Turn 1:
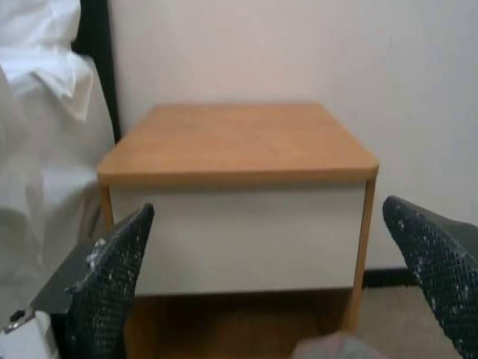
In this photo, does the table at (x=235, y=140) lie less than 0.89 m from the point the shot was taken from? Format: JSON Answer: {"answer": true}
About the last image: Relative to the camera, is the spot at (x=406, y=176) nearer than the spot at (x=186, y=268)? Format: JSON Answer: {"answer": false}
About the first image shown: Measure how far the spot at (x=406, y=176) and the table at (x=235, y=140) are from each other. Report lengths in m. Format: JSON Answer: {"answer_m": 0.551}
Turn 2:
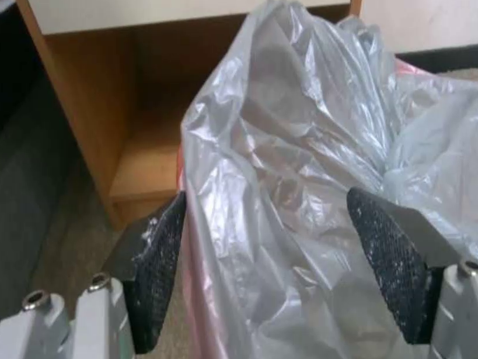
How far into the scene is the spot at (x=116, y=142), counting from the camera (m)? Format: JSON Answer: {"answer_m": 0.530}
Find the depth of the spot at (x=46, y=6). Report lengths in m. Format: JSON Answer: {"answer_m": 0.332}
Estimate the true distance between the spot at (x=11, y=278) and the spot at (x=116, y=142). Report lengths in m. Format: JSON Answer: {"answer_m": 0.226}
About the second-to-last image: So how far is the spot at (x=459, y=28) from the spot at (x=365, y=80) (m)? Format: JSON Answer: {"answer_m": 0.230}
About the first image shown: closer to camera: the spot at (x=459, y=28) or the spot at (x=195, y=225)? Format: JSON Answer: {"answer": "spot at (x=195, y=225)"}
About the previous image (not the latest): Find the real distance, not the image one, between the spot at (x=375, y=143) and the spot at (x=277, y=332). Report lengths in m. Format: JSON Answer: {"answer_m": 0.445}
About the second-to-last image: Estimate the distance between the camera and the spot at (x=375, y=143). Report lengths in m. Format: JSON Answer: {"answer_m": 0.746}
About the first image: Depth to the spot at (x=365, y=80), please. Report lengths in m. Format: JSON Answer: {"answer_m": 0.698}
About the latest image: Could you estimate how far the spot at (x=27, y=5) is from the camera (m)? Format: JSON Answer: {"answer_m": 0.330}
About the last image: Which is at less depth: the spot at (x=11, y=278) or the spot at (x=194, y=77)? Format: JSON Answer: {"answer": "spot at (x=11, y=278)"}
